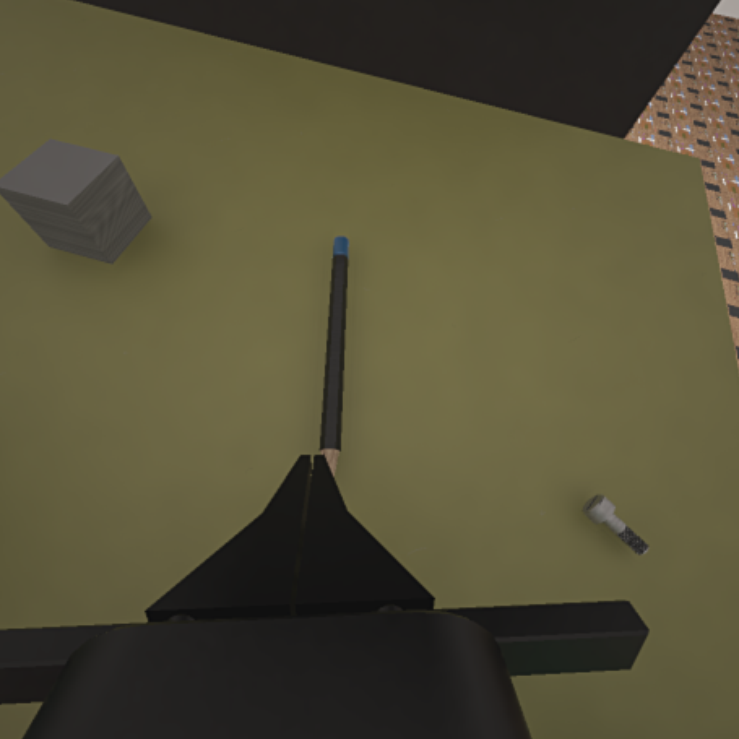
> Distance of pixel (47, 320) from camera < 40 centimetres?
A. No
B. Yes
B.
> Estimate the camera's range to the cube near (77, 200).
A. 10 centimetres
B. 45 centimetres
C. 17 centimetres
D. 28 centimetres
C.
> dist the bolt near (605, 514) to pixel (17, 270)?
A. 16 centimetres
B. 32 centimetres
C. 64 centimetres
B.
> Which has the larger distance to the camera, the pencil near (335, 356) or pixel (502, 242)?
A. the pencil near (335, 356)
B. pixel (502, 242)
B.
